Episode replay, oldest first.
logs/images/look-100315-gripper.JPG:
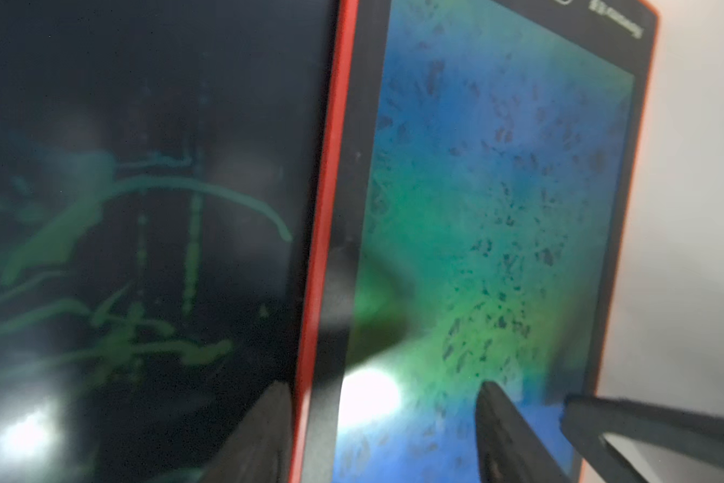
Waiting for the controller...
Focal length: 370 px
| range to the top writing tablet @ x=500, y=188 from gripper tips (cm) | 7 |
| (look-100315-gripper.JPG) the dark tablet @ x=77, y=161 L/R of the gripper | left |
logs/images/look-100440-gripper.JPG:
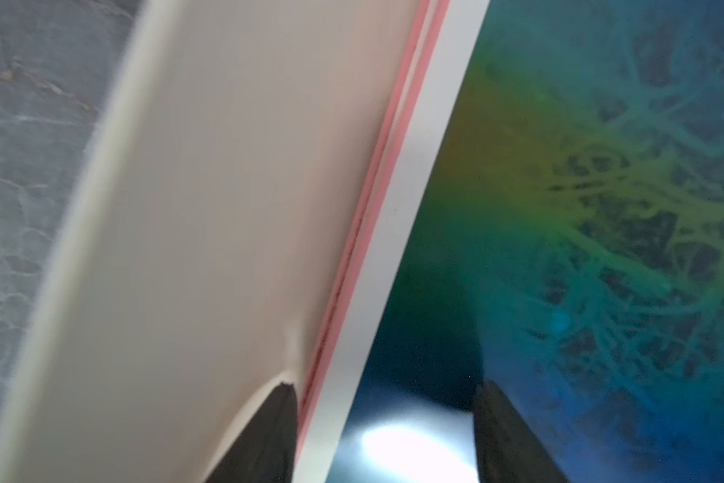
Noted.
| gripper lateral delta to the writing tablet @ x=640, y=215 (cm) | right: 7 |
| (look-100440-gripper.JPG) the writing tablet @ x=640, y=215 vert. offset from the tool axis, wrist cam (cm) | up: 4 |
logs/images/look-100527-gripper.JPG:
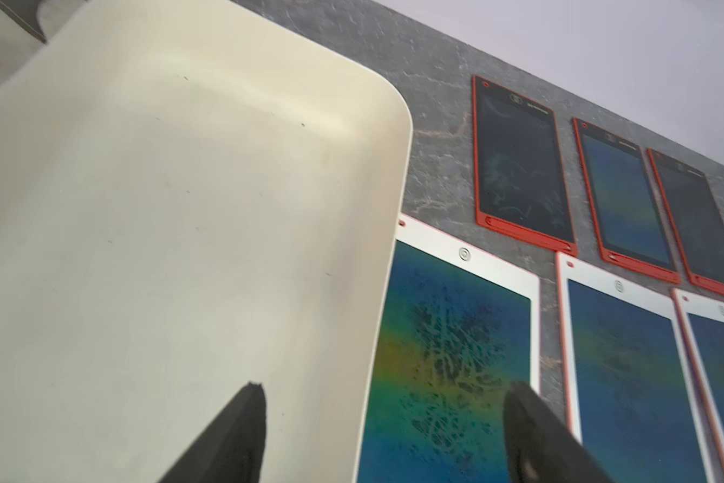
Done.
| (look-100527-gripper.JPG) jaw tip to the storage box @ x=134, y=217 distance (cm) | 26 |
